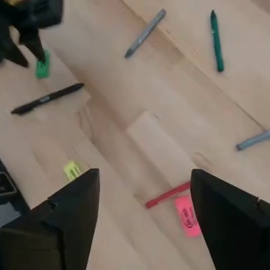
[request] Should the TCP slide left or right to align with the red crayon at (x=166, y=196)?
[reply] Right
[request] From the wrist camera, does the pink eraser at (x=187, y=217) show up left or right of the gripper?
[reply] Right
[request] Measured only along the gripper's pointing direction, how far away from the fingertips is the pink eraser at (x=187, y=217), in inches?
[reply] Roughly 6.2in
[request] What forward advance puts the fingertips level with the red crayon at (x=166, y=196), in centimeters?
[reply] Roughly 17.7cm
